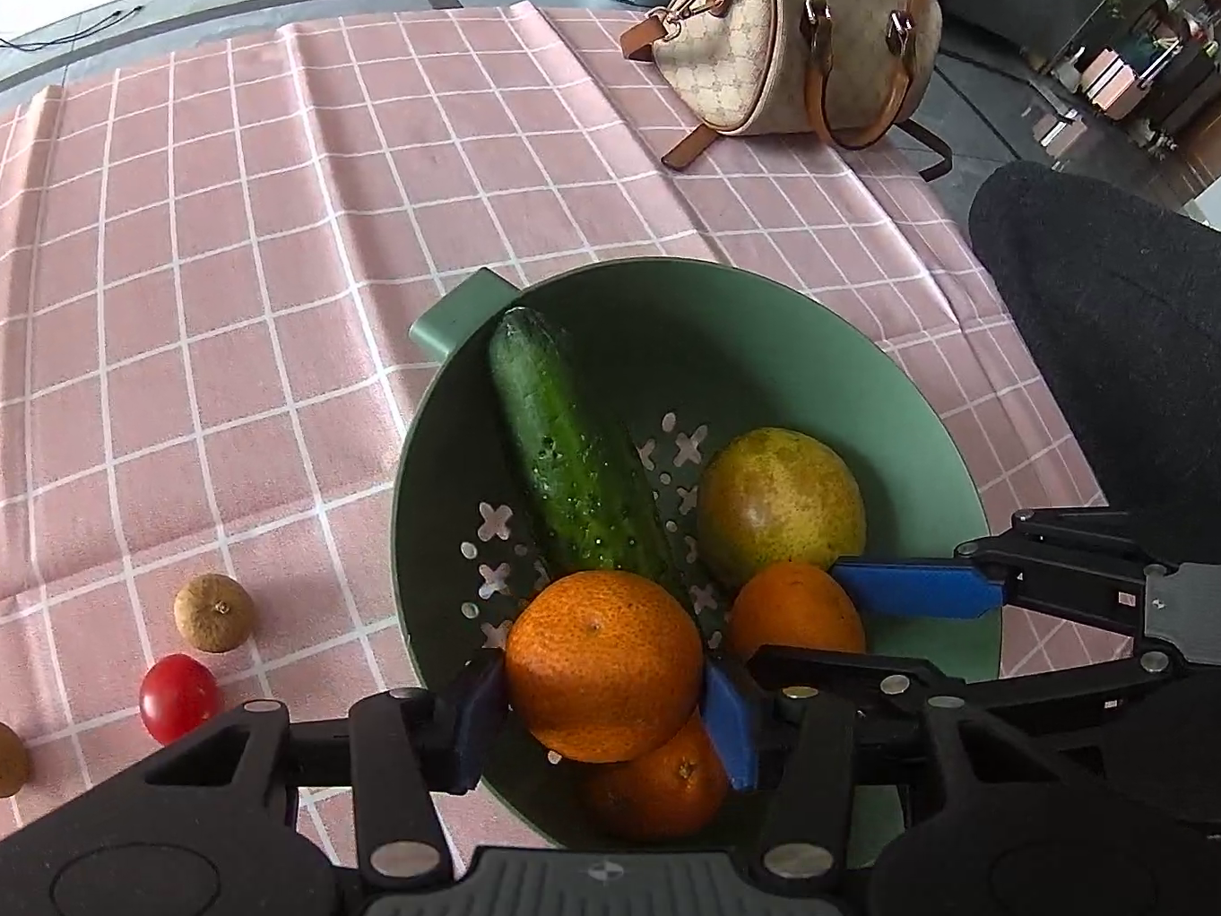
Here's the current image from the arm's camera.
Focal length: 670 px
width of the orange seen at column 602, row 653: 4.1cm
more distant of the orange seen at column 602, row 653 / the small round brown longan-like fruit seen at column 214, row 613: the small round brown longan-like fruit
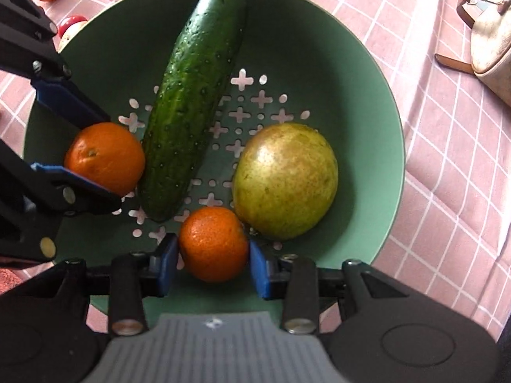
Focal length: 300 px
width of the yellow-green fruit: 5.4cm
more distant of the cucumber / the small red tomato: the small red tomato
